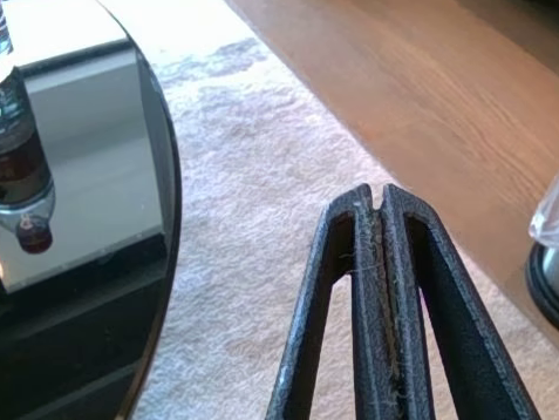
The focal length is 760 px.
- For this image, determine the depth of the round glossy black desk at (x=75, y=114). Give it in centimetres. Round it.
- 56 cm
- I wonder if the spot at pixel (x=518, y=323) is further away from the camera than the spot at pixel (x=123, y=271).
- Yes
